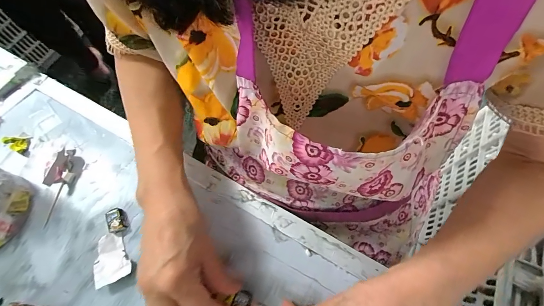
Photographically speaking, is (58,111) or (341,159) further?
(58,111)

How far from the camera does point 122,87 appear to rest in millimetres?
304

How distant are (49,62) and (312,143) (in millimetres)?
1488

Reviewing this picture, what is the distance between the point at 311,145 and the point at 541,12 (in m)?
0.132

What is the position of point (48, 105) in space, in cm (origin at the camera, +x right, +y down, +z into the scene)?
(-32.2, -6.9, 39.5)

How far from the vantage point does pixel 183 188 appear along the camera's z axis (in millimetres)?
263

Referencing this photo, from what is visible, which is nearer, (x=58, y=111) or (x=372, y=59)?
(x=372, y=59)

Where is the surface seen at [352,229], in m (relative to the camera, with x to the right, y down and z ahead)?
(0.103, 0.098, 0.351)

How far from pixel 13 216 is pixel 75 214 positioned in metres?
0.062

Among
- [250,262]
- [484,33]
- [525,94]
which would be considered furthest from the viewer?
[250,262]

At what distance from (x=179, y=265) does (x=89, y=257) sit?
0.153 m

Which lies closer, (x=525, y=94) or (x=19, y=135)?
(x=525, y=94)

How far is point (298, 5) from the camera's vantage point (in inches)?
6.51

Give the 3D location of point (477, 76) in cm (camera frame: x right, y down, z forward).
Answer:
(12.7, -4.7, 16.9)

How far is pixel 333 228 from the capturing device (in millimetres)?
349

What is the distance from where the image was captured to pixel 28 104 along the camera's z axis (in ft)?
1.308

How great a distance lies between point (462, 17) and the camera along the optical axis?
0.505 feet

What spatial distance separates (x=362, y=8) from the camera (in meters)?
0.157

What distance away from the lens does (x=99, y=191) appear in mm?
337

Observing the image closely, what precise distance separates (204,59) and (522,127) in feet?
0.878

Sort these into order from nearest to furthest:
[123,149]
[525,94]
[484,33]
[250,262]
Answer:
1. [484,33]
2. [525,94]
3. [250,262]
4. [123,149]

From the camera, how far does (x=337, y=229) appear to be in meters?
0.350

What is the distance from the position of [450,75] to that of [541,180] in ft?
0.504
